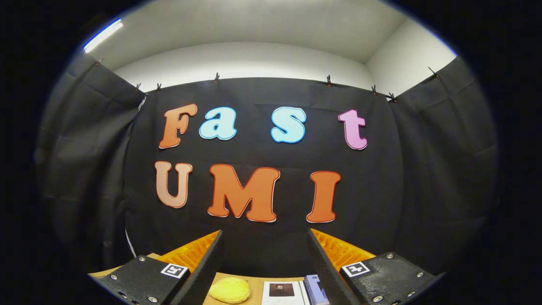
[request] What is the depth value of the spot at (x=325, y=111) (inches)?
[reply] Approximately 34.8 in.
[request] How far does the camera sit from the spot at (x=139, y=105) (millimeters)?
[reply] Approximately 1059 mm.
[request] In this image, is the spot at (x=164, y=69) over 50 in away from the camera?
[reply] Yes.
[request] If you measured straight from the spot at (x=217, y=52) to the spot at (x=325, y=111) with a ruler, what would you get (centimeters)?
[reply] Approximately 196.7 cm.
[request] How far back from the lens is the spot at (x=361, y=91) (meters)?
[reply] Approximately 0.985 m.
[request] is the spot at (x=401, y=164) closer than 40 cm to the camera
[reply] No.
